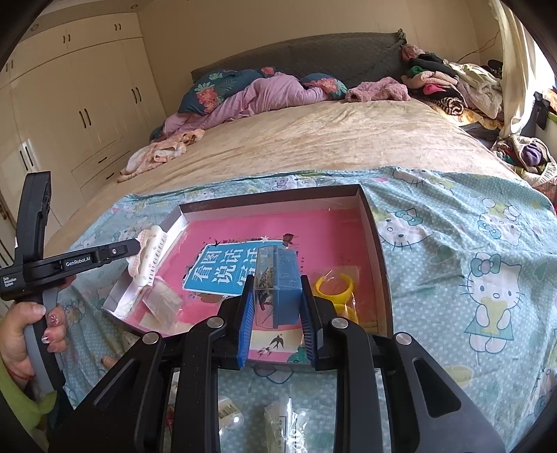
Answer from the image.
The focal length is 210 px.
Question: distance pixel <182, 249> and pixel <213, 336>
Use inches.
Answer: 10.2 inches.

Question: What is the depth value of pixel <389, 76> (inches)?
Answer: 49.6 inches.

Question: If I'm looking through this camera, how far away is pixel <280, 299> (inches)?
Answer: 4.2 inches.

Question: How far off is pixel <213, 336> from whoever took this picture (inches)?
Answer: 2.8 inches.

